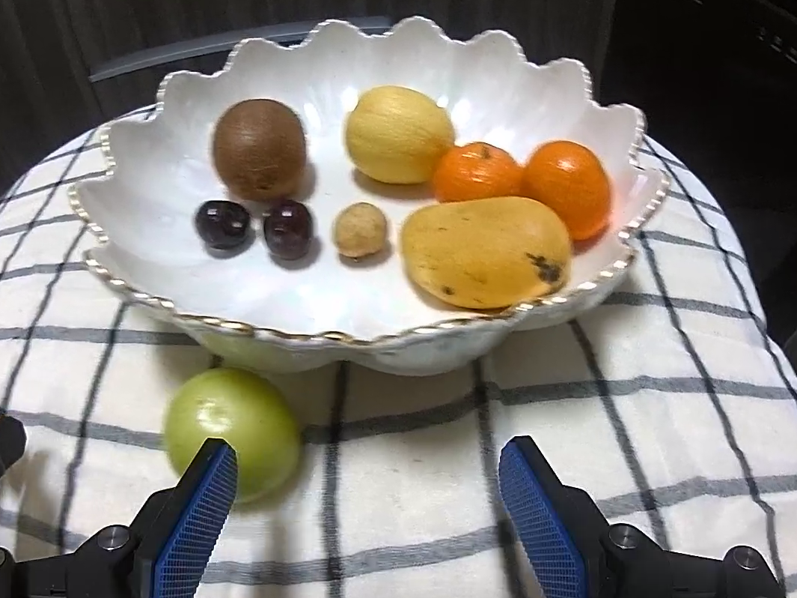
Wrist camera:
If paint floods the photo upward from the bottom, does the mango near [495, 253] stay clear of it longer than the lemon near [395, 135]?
No

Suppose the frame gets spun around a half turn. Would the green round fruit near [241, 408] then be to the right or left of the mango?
Right

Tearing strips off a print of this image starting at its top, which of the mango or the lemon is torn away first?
The lemon

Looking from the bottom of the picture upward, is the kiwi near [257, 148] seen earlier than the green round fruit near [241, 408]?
No

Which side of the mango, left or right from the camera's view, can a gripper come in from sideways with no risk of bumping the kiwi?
Right

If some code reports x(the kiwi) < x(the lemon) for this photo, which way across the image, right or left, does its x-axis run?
Right

